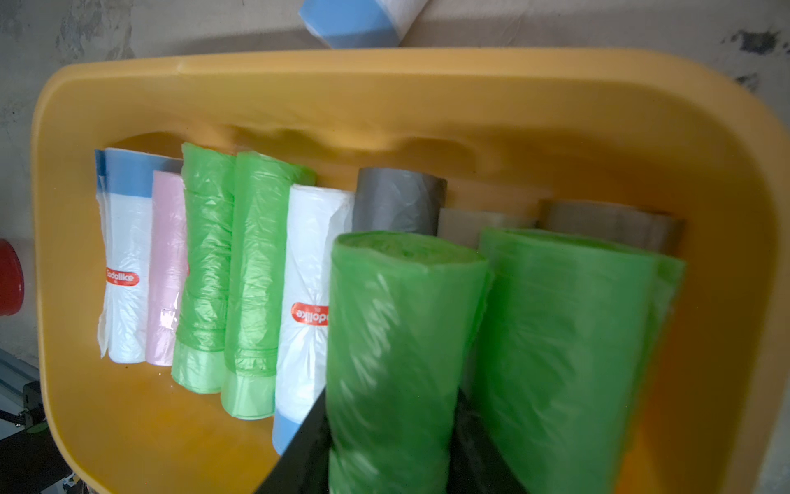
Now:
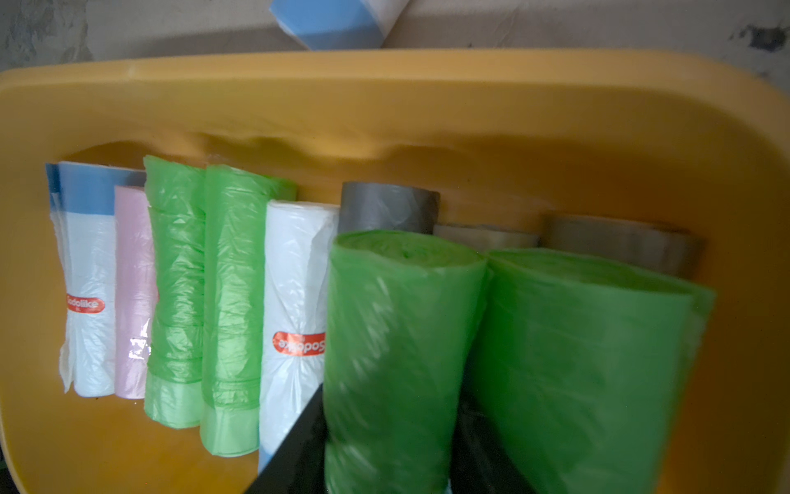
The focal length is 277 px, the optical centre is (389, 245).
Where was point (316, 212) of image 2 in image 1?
[334, 194]
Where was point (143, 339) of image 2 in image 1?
[173, 310]
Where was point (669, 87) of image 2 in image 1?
[643, 80]
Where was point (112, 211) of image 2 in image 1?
[150, 194]
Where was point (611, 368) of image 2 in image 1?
[586, 316]
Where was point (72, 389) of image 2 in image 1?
[107, 355]
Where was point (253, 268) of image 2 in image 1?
[275, 245]
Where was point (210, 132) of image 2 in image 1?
[240, 124]
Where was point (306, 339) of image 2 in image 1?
[321, 310]
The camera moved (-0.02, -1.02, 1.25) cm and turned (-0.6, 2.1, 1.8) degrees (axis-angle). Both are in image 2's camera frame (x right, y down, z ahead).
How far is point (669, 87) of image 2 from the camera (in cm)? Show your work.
Same point in image 1: (643, 80)
Lens distortion: small, but non-square pixels can throw off triangulation
Depth ≈ 6.3 cm
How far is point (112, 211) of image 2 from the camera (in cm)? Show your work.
Same point in image 1: (150, 194)
Lens distortion: small
Corrected for the turn = (150, 194) rotated by (0.6, -2.1, -1.8) degrees = (130, 197)
Shift in x = 130 - 112 = 18 px
Pixels from centre = 130 - 389 = -259 px
Depth = (focal length × move right - pixels from centre × move ahead) / shift = (277 × (-0.02) - (-259) × 1.25) / 18 = (-5.54 - (-323.75)) / 18 = 318.21 / 18 = 17.7 cm
